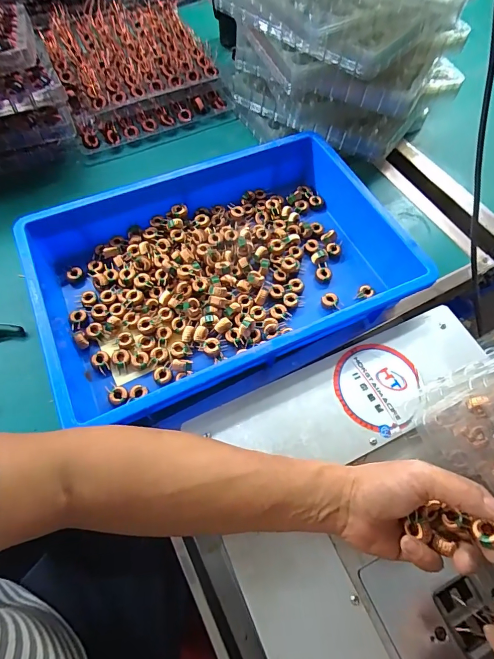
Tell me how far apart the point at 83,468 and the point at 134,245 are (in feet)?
0.977

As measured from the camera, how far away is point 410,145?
2.121 feet

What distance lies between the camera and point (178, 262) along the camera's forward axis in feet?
1.616

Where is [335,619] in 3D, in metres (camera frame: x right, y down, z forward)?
(0.073, 0.242, 0.328)

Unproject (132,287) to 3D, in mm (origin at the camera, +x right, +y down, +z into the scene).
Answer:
(-149, -55, 479)

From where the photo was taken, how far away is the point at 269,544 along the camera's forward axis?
0.355 meters

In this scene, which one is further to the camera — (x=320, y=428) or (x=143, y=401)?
(x=320, y=428)

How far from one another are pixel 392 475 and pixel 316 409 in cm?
10.7

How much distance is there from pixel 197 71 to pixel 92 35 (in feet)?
0.670

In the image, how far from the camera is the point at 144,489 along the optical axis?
30.5 centimetres

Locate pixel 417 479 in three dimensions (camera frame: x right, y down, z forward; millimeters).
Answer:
(133, 116, 303)

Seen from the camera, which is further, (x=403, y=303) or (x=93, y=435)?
(x=403, y=303)

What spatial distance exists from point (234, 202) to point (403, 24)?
0.999 ft

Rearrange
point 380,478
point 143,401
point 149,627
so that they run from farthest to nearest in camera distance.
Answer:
point 149,627
point 143,401
point 380,478

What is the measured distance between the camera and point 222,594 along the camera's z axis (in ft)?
1.543

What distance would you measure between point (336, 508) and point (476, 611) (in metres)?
0.166

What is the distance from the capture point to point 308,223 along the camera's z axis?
54.1 centimetres

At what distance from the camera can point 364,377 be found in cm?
42.0

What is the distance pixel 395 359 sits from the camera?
1.404 feet

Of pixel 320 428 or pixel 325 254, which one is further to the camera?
pixel 325 254

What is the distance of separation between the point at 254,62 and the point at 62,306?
18.45 inches

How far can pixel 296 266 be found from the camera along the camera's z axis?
0.505m

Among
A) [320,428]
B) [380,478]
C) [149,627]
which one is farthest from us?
[149,627]
